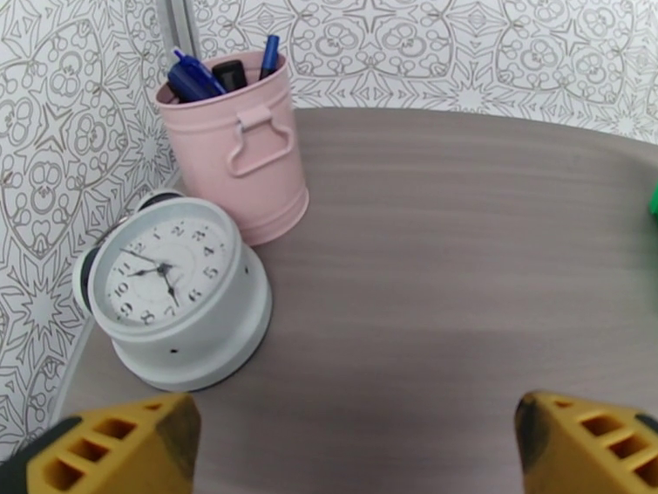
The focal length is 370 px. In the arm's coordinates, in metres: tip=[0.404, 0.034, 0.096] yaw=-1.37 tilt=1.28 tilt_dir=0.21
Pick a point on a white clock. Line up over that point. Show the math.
White clock: pixel (174, 284)
Spot straight below the gripper: (359, 471)
Error right in the picture ≈ -0.098 m
Error up in the picture ≈ 0.083 m
Picture right, in the arm's axes = (cos(yaw), sin(yaw)) = (cos(-1.37), sin(-1.37)) = (0.199, -0.980)
Picture up, in the arm's axes = (-sin(yaw), cos(yaw)) = (0.980, 0.199)
Move = error right × picture right + error up × picture up = -0.098 × (0.199, -0.980) + 0.083 × (0.980, 0.199) = (0.062, 0.113) m
Target = tip + move = (0.404, 0.034) + (0.062, 0.113) = (0.466, 0.147) m
Distance to move = √(0.062² + 0.113²) = 0.129 m
Lined up before the move (within 0.02 m)? 0.129 ≥ 0.02, so no
